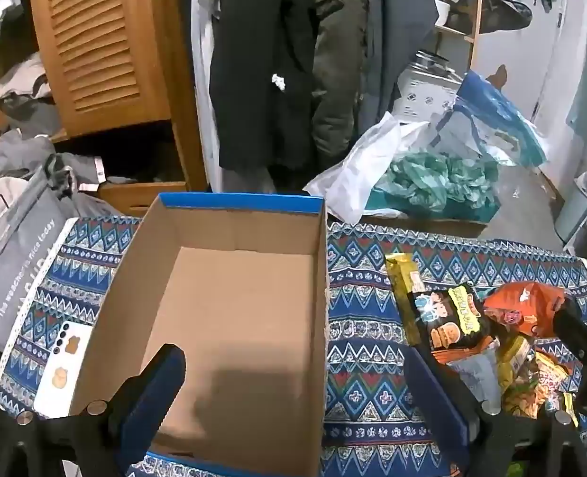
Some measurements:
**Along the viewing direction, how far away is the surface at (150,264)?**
13.9 inches

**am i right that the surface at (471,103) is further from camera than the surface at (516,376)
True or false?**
True

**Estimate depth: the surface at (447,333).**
11.4 inches

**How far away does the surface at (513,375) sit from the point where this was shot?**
9.7 inches

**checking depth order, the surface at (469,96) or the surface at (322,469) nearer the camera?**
The surface at (322,469)

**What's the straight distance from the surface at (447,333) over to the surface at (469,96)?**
17.3 inches

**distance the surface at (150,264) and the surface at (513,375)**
19.1 inches

